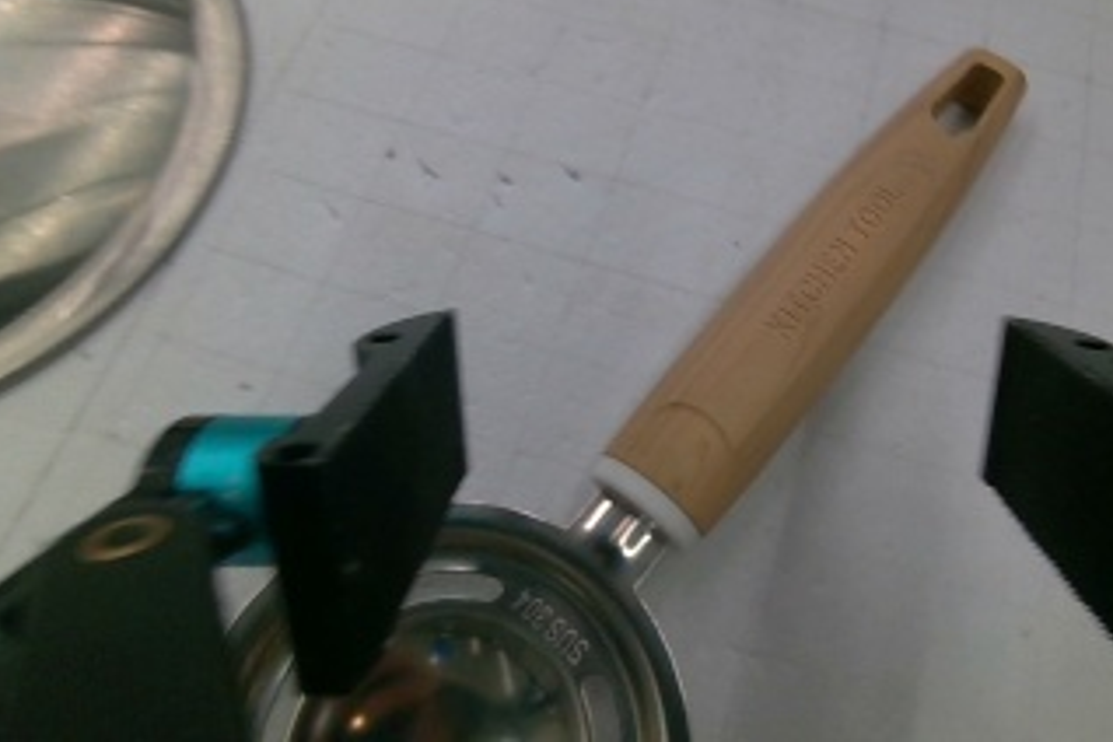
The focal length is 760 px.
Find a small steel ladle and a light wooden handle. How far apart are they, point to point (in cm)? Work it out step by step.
Small steel ladle: at (488, 652), depth ≈ 11.7 cm
Light wooden handle: at (817, 278), depth ≈ 13.1 cm
Difference in the image plane ≈ 8.0 cm
Depth difference = 13.1 - 11.7 = 1.4 cm
Total distance = √(difference in the image plane² + depth difference²) = √(8.0² + 1.4²) = 8.1 cm
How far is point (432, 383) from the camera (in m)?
0.09
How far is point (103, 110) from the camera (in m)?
0.16
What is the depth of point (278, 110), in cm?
16.3
